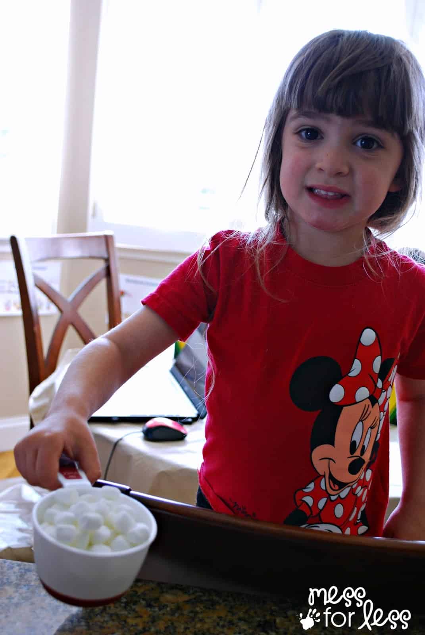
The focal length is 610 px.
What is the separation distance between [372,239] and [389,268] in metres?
0.06

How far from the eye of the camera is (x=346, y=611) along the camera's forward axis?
0.51 meters

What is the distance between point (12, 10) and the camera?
2.41 meters

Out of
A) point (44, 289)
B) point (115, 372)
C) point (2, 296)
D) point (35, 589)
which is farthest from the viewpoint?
point (2, 296)

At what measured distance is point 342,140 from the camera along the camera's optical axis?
2.43 feet

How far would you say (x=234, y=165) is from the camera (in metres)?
2.77

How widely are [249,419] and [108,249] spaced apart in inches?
61.6

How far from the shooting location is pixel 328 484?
0.81 m

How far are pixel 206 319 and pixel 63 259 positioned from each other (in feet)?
6.38

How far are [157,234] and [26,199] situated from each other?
0.59 meters

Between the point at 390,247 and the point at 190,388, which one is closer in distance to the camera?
the point at 390,247

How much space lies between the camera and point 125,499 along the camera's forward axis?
47 cm

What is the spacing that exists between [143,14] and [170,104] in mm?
375

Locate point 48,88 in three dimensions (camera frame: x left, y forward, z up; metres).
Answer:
(0.70, 2.58, 0.97)

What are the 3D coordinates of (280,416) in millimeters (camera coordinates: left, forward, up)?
(-88, 785, -127)

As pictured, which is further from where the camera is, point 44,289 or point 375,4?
point 375,4

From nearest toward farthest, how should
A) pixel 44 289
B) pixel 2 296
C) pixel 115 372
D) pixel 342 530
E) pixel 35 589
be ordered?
pixel 35 589 < pixel 115 372 < pixel 342 530 < pixel 44 289 < pixel 2 296

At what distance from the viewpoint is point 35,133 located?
2590 millimetres

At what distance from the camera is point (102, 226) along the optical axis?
9.04ft

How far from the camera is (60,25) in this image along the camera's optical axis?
8.27ft

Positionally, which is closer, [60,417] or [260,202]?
[60,417]

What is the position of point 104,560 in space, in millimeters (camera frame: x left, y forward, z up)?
(71, 397, -159)

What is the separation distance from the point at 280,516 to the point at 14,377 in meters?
2.07
